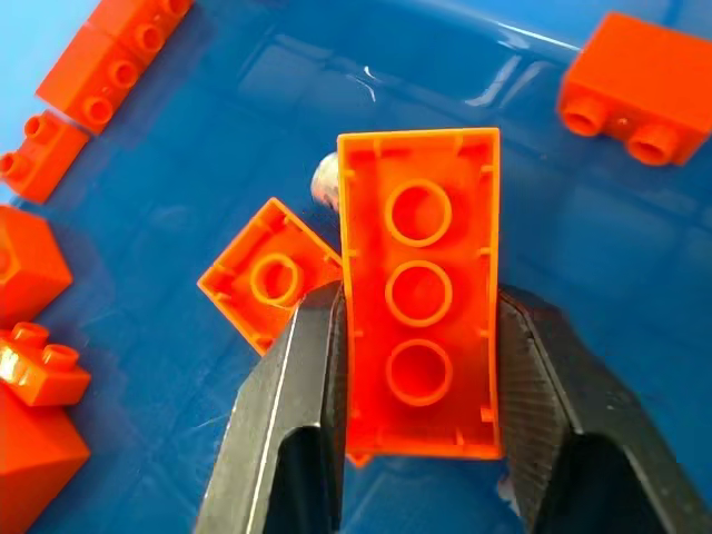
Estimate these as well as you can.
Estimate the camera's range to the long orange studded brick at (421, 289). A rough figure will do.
4 inches
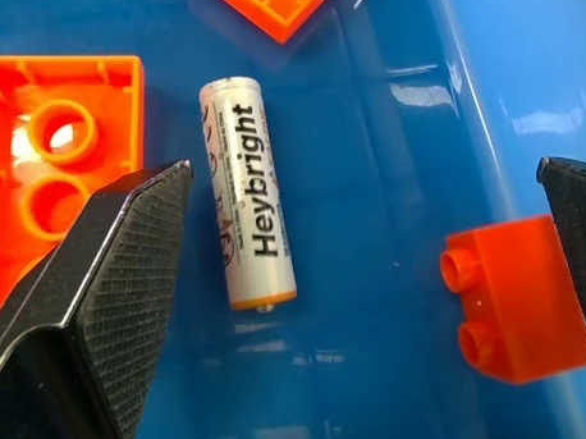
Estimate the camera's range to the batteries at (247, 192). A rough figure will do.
4 inches
